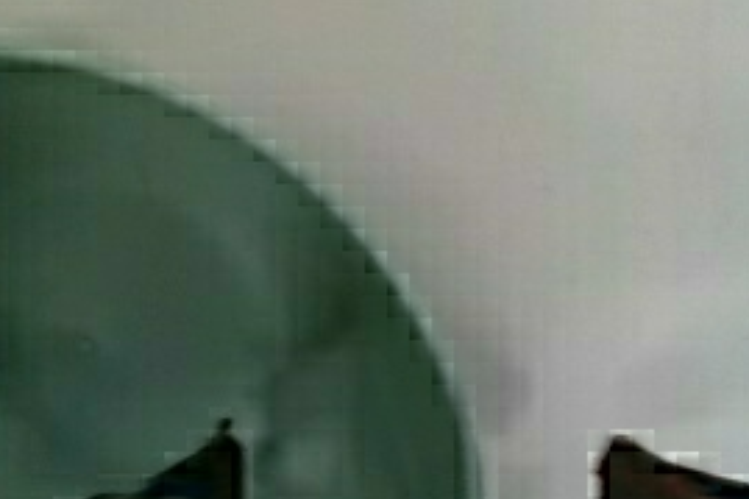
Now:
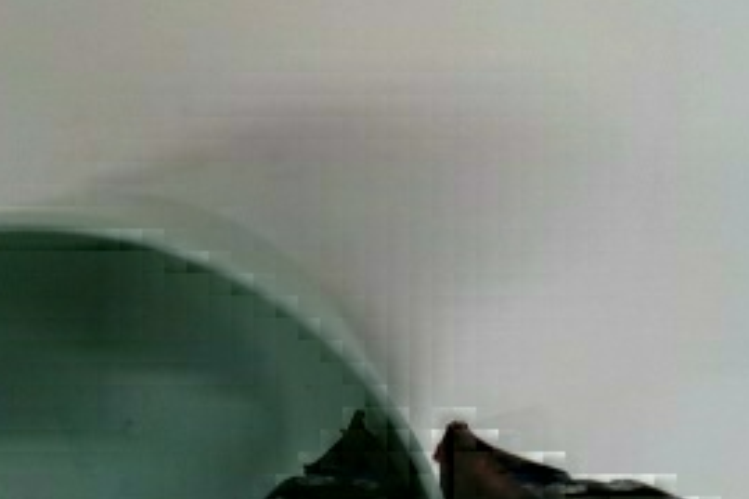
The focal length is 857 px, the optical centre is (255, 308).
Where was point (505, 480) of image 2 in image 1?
on the gripper
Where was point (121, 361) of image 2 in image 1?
out of view
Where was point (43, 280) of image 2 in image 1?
out of view
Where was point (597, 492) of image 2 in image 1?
on the gripper
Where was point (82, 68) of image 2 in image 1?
out of view
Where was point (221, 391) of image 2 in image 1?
out of view
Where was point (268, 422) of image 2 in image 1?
out of view
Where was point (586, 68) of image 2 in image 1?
out of view
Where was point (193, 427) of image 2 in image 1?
out of view
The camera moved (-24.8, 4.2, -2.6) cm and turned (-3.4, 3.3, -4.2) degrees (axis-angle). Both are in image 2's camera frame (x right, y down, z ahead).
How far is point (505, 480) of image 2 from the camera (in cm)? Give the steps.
Match in image 1: it moves with the camera, so can't triangulate
Depth ~ 15.0 cm
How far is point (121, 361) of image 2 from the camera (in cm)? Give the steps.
Match in image 1: out of view, so can't triangulate
Depth ~ 20.2 cm
